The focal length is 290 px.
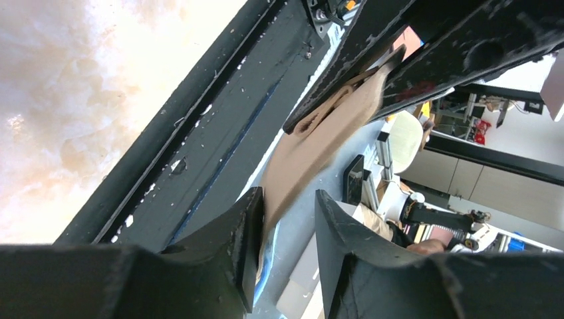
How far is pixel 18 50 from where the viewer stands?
164 mm

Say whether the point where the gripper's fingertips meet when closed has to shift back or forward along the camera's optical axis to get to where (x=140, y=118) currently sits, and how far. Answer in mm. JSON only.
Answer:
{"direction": "forward", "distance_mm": 86}

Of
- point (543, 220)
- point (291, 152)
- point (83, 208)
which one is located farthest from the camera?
point (543, 220)

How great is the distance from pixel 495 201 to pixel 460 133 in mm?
1179

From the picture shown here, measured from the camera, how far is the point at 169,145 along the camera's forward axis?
0.889 feet

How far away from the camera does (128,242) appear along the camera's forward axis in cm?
26.0

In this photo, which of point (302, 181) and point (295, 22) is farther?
point (295, 22)

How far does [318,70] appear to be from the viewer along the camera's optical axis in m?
0.43

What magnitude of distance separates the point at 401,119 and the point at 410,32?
54.71 inches

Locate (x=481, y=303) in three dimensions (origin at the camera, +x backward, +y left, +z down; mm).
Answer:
(-29, -20, 15)

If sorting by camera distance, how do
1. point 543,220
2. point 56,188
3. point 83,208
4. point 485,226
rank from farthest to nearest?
point 543,220, point 485,226, point 83,208, point 56,188

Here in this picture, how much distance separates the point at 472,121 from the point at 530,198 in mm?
1379

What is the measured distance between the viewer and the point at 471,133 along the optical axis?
4.49 m

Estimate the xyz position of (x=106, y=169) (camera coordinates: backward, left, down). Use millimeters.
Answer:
(-224, 142, 8)

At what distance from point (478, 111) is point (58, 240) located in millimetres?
5424

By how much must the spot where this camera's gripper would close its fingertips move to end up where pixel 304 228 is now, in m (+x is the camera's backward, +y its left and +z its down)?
(-0.419, -0.036, 0.116)

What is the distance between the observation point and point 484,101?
174.15 inches

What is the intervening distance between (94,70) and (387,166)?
0.83 m

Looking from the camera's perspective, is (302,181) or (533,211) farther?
(533,211)

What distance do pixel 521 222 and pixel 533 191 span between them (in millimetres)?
426

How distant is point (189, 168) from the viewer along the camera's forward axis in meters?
0.29

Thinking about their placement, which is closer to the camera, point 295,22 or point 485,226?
point 295,22

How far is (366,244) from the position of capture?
0.08 meters

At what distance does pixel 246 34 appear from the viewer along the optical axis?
0.990ft

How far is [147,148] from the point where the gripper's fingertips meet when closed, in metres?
0.16

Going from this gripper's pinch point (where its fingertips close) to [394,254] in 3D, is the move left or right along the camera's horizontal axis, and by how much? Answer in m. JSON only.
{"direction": "right", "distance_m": 0.025}

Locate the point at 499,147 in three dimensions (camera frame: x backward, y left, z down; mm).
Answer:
(-4229, -3159, -175)
